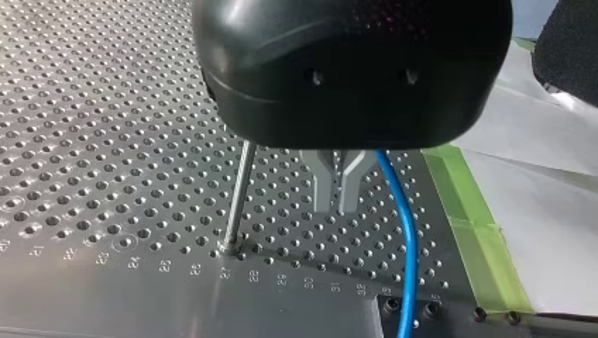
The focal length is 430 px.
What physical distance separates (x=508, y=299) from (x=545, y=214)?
0.14 meters

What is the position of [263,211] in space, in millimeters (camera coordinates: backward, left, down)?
(-347, 33, 24)

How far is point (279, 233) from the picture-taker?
33.5 cm

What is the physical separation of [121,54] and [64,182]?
20.1cm

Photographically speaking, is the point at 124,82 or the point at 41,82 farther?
the point at 124,82

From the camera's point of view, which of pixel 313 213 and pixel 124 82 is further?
pixel 124 82

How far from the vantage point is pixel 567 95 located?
75.8 cm

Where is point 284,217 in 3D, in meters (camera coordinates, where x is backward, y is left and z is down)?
(-0.348, 0.016, 0.029)

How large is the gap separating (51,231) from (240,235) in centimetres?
12.6

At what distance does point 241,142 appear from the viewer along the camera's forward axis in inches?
16.03

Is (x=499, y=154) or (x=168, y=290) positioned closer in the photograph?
(x=168, y=290)

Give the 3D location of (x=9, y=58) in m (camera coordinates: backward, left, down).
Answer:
(-0.410, 0.282, -0.119)

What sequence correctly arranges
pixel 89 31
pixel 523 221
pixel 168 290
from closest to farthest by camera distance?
1. pixel 168 290
2. pixel 523 221
3. pixel 89 31

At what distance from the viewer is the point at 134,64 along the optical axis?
457 millimetres

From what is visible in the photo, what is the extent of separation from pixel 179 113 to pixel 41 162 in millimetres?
128

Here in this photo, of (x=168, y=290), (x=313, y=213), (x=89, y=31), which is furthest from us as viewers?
(x=89, y=31)

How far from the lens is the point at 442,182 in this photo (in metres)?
0.44

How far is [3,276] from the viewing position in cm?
25.8

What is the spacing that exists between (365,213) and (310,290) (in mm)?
100

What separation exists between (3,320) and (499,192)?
434 millimetres

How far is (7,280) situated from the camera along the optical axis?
25.6cm

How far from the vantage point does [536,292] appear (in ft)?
1.17

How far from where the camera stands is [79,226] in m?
0.30
